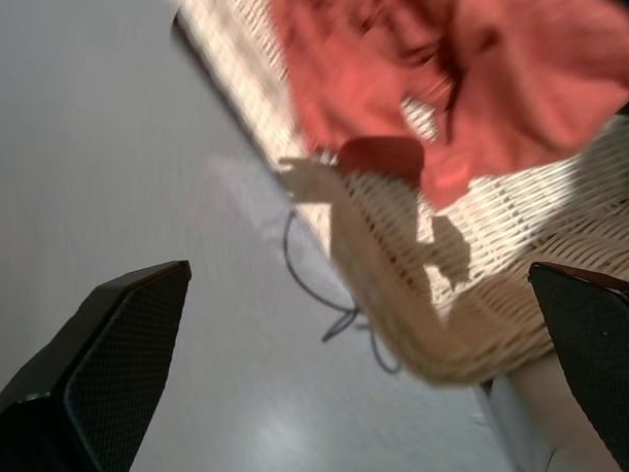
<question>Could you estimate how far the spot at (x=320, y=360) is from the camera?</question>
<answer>0.629 metres</answer>
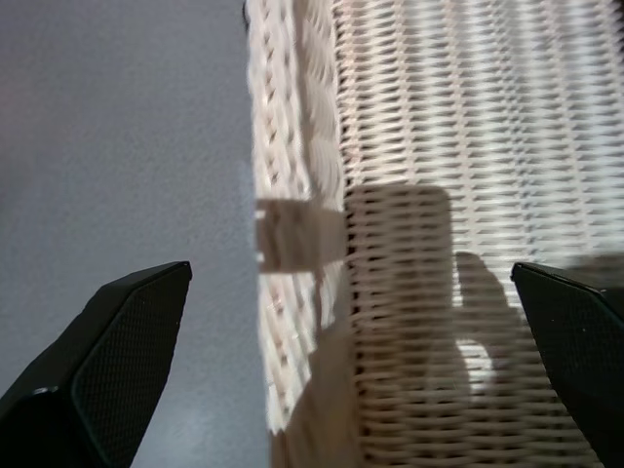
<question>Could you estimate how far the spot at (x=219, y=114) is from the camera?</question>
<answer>0.579 metres</answer>
